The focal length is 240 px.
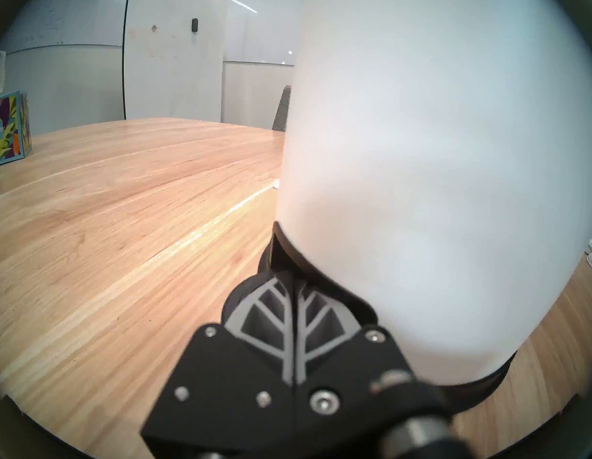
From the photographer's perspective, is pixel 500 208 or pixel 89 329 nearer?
pixel 500 208

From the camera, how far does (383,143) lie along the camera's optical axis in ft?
0.21

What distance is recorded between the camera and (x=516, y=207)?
0.175 ft

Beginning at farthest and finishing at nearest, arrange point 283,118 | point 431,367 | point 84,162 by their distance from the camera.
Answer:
point 283,118, point 84,162, point 431,367

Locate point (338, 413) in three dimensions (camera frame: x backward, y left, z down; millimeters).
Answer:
(-47, -9, 40)

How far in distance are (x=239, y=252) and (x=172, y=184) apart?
16.0 centimetres

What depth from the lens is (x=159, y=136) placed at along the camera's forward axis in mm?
514

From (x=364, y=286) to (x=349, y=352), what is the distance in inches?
0.93

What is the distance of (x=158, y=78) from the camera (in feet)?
5.70

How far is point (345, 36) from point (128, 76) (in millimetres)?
2230

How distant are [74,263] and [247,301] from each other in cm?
13.8

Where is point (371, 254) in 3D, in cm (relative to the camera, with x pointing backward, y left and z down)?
(-7.5, -2.5, 0.8)

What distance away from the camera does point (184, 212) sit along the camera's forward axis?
0.704 feet

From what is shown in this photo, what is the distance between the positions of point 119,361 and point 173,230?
0.382ft

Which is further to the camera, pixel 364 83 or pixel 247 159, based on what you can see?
pixel 247 159

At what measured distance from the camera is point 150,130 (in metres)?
0.58

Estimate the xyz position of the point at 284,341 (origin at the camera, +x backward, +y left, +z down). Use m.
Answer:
(-0.074, 0.004, 0.036)

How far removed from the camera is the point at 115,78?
1.59 meters

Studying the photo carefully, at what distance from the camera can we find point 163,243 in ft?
0.56

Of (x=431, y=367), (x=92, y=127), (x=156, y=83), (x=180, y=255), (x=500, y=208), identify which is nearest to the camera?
(x=500, y=208)

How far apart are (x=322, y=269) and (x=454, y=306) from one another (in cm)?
4.6

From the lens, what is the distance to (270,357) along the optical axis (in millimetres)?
67

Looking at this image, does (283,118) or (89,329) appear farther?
(283,118)
